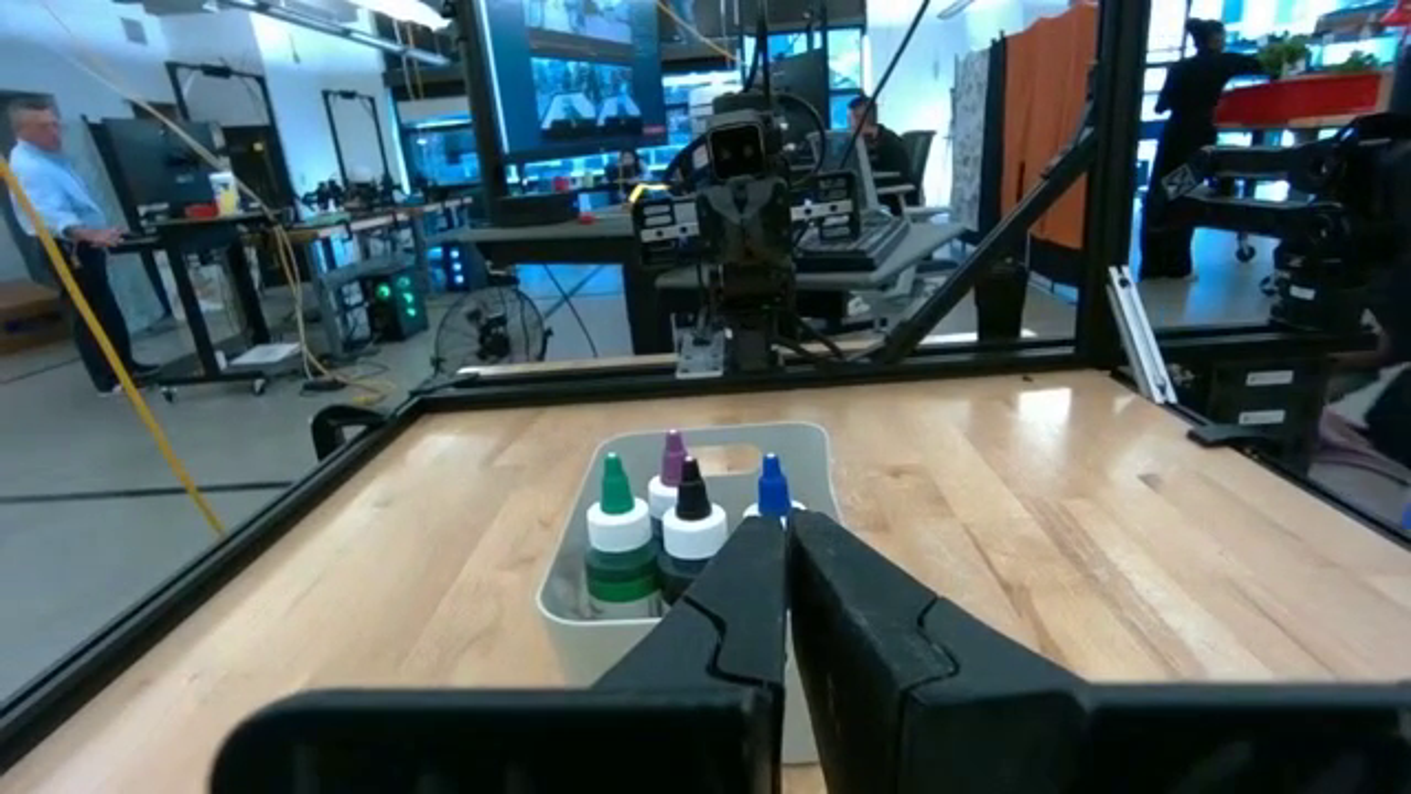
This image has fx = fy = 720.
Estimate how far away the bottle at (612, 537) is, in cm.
31.5
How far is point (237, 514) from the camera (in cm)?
257.2
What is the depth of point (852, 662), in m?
0.073
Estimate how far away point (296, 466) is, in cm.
296.4
